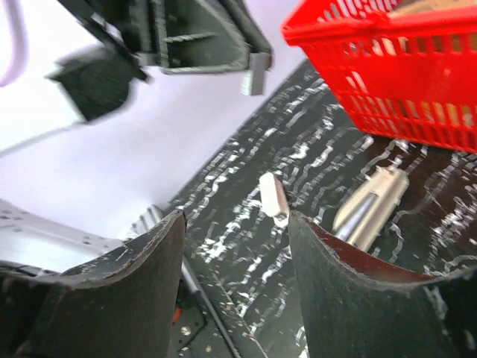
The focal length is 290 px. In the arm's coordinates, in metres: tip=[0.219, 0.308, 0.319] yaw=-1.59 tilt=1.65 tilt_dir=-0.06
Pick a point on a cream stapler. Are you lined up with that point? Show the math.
Cream stapler: pixel (365, 212)
Spot straight below the gripper: (389, 357)
Error right in the image: about 0.035 m, after correcting for the viewing angle (in raw pixels, the point is left of the landing spot)
Error up in the image: about 0.166 m
Image right, in the arm's axes = (cos(yaw), sin(yaw)) = (cos(-1.59), sin(-1.59)) = (-0.019, -1.000)
Image up, in the arm's axes = (-sin(yaw), cos(yaw)) = (1.000, -0.019)
Move = error right * image right + error up * image up = 0.035 * (-0.019, -1.000) + 0.166 * (1.000, -0.019) = (0.165, -0.038) m
Goal = tip + move = (0.219, 0.308) + (0.165, -0.038) = (0.384, 0.270) m
Length of the move = sqrt(0.165^2 + (-0.038)^2) = 0.169 m
Lined up (within 0.02 m)? 0.169 >= 0.02, so no
